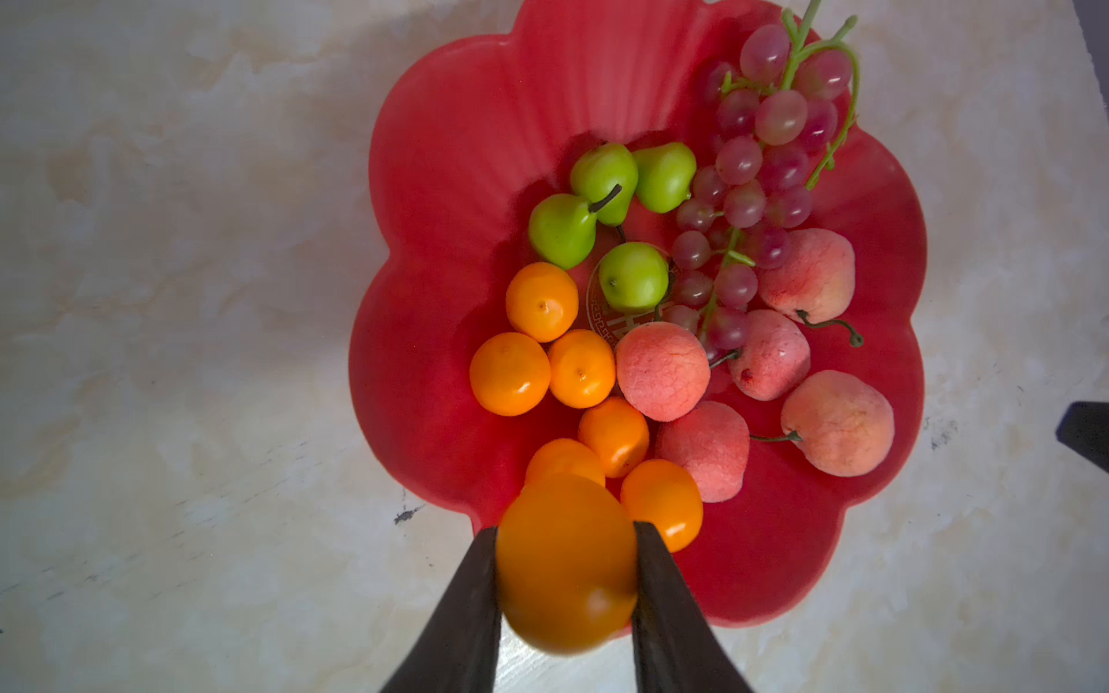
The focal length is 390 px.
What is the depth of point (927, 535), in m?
0.238
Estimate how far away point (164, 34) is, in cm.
15.6
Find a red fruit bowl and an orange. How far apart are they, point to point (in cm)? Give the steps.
Red fruit bowl: pixel (494, 111), depth ≈ 15.5 cm
Orange: pixel (510, 367), depth ≈ 15.2 cm
Difference in the image plane ≈ 9.5 cm
Depth difference = 15.5 - 15.2 = 0.3 cm
Total distance = √(difference in the image plane² + depth difference²) = √(9.5² + 0.3²) = 9.5 cm
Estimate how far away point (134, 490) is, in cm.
15.0
